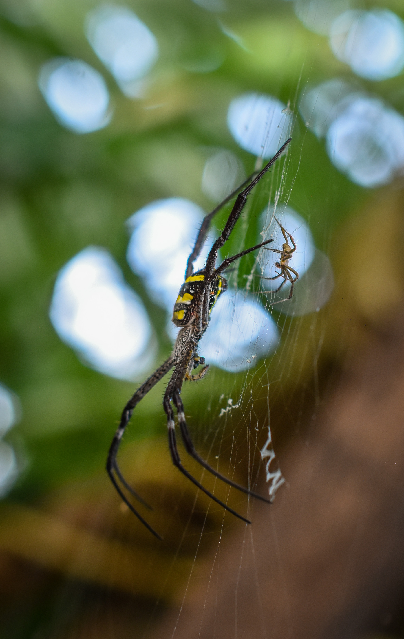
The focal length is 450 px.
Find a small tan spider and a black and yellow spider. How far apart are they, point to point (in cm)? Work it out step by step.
Small tan spider: at (284, 262), depth ≈ 6.4 cm
Black and yellow spider: at (186, 349), depth ≈ 7.7 cm
Gap across the image ≈ 1.9 cm
Depth gap = 7.7 − 6.4 = 1.3 cm
Distance = √(gap across the image² + depth gap²) = √(1.9² + 1.3²) = 2.3 cm
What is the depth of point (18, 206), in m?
0.096
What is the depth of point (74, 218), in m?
0.101
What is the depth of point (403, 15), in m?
0.092
